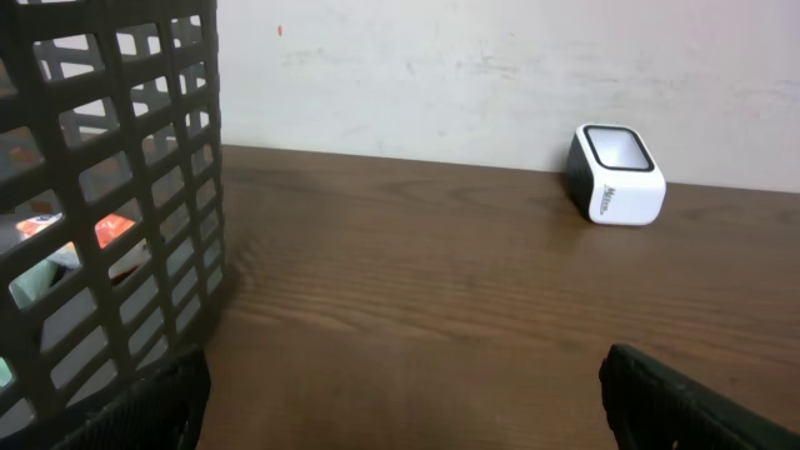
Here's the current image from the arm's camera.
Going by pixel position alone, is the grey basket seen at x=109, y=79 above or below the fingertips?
Above
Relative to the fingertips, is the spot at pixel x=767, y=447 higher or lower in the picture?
Lower
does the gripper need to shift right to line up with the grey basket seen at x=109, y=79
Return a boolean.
False
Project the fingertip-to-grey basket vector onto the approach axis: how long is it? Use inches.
3.6
